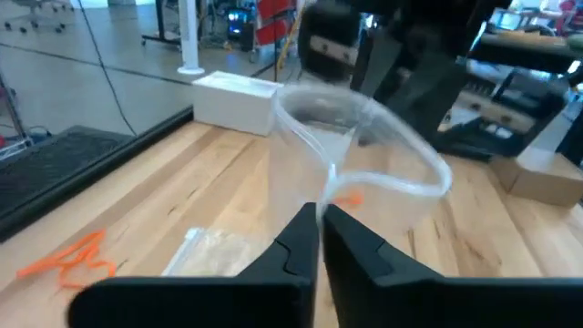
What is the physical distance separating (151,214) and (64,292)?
0.117 metres

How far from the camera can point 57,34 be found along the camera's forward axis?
4.126 meters

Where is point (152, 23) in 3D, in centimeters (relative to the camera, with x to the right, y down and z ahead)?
(-225.0, -228.8, 466.0)

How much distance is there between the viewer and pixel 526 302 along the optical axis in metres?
0.035

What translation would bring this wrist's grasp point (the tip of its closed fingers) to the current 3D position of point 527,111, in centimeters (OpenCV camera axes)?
(14.0, -5.4, 7.7)

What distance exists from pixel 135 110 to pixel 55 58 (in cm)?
180.9

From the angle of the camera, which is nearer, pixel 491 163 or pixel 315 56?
pixel 315 56

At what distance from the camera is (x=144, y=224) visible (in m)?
0.349

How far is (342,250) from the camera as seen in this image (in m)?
0.075

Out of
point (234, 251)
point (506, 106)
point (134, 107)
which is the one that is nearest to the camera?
point (506, 106)

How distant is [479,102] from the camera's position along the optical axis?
7.90 inches

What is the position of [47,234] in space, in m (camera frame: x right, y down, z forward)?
(-0.270, 0.074, 0.320)

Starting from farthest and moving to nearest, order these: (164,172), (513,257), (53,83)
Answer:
(53,83), (164,172), (513,257)

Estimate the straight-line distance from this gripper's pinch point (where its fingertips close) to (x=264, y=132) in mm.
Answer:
475

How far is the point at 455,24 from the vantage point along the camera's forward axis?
0.661 ft

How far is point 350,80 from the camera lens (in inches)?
9.94

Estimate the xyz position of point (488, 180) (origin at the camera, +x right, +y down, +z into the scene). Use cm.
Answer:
(35.4, 2.5, 53.1)

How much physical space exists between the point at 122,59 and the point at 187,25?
1.086m

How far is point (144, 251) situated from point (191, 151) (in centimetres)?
22.0

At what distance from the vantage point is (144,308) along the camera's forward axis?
35mm

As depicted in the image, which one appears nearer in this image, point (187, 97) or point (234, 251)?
point (234, 251)

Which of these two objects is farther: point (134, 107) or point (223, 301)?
point (134, 107)

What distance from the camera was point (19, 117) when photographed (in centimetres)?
100.3

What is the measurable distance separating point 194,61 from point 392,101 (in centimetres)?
345.5

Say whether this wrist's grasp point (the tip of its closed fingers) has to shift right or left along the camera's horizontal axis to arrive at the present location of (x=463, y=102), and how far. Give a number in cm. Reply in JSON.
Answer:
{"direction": "right", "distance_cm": 10.8}

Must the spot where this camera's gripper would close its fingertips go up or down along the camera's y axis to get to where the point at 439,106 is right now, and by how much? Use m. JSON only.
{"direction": "up", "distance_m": 0.061}

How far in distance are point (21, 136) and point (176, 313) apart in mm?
1377
